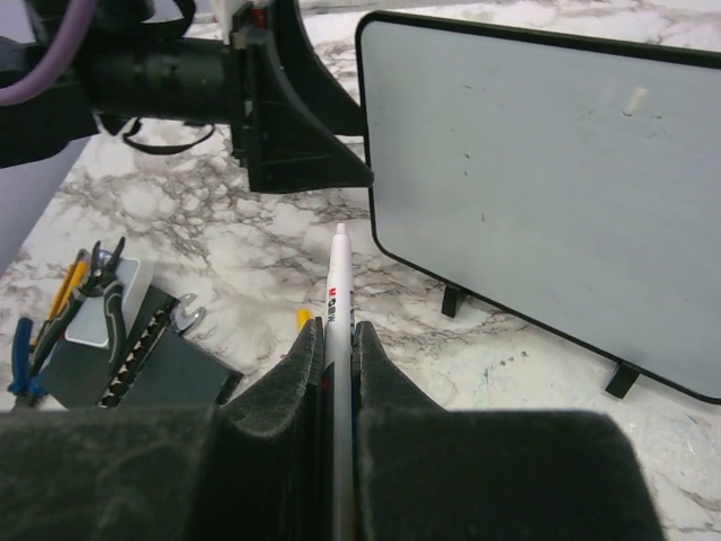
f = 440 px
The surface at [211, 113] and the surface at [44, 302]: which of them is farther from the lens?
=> The surface at [44, 302] is the more distant one.
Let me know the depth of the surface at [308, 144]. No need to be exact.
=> Its depth is about 291 millimetres.
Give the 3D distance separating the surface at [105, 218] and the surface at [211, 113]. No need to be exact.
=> About 417 millimetres.
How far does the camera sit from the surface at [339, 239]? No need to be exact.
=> Around 174 millimetres.
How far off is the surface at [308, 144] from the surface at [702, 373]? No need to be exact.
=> It's about 297 millimetres.
